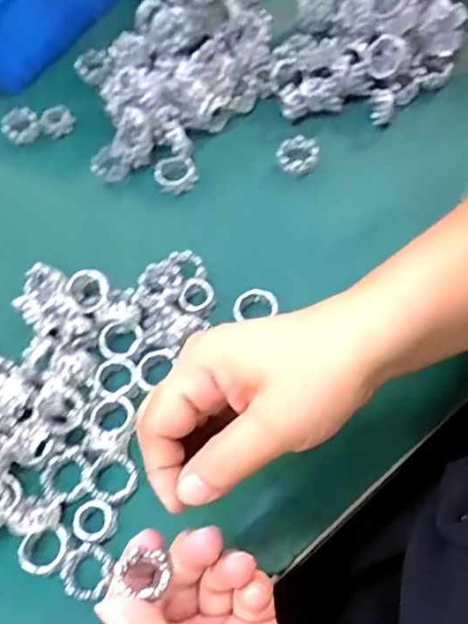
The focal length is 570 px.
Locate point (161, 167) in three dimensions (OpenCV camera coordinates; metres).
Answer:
(-0.052, -0.103, 0.447)

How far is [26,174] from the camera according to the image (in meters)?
0.503

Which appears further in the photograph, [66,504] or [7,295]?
[7,295]

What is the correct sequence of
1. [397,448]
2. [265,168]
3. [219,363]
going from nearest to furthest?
1. [219,363]
2. [397,448]
3. [265,168]

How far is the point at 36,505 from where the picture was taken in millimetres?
331

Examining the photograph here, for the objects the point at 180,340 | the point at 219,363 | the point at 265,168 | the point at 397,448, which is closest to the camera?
the point at 219,363

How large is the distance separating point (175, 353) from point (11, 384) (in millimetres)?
101

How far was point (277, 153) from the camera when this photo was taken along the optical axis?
43.8 centimetres

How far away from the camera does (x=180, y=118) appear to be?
456mm

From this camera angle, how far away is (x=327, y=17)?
19.41 inches

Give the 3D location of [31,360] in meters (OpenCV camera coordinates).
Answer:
(-0.125, 0.032, 0.364)

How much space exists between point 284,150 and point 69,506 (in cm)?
28.5

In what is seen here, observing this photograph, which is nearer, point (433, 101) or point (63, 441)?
point (63, 441)

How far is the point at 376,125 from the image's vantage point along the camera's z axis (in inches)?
17.39

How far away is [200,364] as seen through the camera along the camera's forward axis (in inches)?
9.10

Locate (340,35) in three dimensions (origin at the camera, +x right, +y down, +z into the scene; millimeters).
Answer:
(83, -207, 471)

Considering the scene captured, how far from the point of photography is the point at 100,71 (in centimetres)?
51.9

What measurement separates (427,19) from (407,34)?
18 mm

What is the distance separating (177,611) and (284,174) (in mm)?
306

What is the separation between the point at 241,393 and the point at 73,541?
0.155 meters

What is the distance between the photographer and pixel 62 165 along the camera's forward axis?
49.0cm

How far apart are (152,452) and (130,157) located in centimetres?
27.8

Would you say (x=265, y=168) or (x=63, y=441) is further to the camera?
(x=265, y=168)
